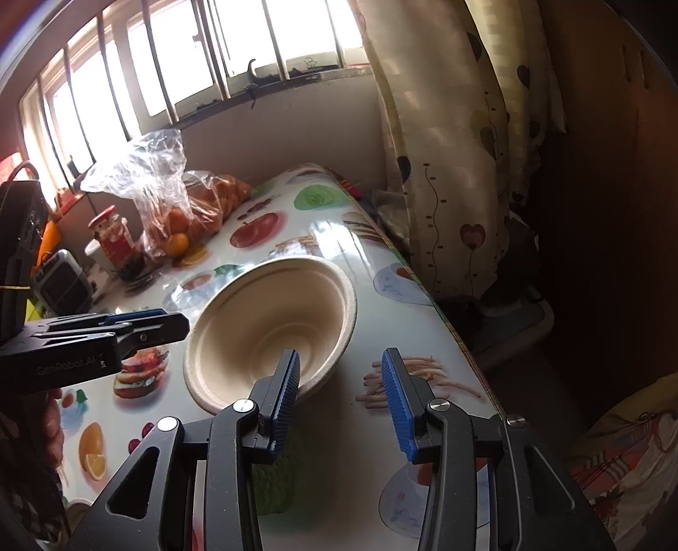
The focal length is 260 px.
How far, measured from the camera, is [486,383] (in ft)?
0.507

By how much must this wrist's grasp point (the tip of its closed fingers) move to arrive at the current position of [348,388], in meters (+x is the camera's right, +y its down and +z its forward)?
(0.005, 0.032, 0.039)

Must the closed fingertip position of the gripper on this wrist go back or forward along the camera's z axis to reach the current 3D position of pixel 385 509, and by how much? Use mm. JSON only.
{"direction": "back", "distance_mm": 24}

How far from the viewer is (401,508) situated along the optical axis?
4.07 inches

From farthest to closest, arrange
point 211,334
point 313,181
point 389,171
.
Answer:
point 389,171, point 313,181, point 211,334

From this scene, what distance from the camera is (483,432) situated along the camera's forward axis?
0.214 feet

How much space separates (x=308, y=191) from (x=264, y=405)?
1.251 ft

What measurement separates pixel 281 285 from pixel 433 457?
0.564ft

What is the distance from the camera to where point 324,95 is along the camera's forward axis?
0.481 meters

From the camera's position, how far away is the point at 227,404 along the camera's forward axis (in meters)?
0.131

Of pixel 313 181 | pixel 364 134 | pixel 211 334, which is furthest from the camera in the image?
pixel 364 134

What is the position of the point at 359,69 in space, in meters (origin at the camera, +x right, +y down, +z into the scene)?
(0.049, -0.518, 0.458)

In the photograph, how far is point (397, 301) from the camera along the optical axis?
21.2 centimetres

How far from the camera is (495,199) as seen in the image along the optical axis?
0.323 metres

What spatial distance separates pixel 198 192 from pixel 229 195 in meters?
0.061

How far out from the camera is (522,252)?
468 millimetres

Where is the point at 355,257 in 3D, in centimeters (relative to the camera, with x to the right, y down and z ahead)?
(1.7, -3.0, 26.1)

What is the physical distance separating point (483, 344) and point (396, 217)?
0.350m

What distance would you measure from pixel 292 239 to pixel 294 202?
0.103 meters

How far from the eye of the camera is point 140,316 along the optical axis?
15.6cm

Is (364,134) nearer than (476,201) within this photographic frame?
No

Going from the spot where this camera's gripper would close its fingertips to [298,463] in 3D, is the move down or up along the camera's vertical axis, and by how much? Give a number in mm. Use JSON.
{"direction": "down", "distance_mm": 75}

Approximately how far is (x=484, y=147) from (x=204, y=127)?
57.3cm

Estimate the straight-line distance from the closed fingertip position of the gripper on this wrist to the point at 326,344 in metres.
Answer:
0.060

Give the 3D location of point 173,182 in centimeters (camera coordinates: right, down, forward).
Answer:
(-29.4, -18.6, 37.0)

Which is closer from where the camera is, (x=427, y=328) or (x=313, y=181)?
(x=427, y=328)

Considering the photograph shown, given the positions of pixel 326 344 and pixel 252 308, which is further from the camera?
pixel 252 308
